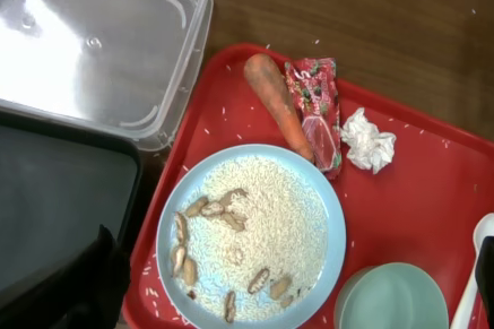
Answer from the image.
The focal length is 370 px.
The side of the image the red snack wrapper near (310, 74) must move toward to reach the pale blue plate near (192, 178) is the left.
The direction the tissue near (371, 154) must move sideways to be horizontally centred in the image is left.
the on-screen vertical direction for getting the pale blue plate near (192, 178) to the red snack wrapper near (310, 74) is up
